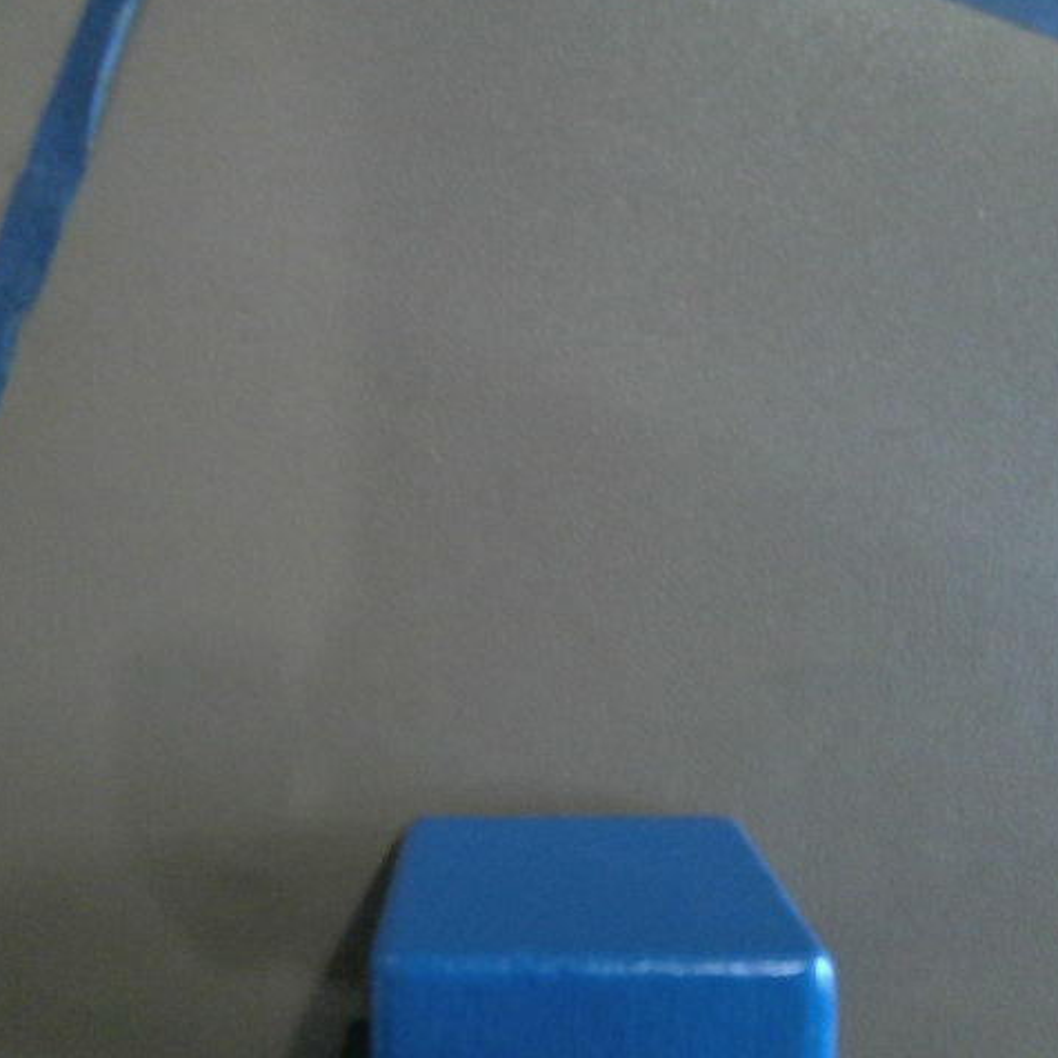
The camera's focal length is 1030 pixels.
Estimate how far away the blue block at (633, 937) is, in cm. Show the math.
True span: about 4.9 cm
Edges: (376, 937), (816, 937)
Apparent span = 816 - 376 = 440 px
Distance from the camera = focal length * true span / apparent span = 1030 * 4.9 / 440 = 11.5 cm
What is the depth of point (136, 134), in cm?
16.2
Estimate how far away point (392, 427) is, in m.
0.162
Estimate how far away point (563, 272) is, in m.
0.161
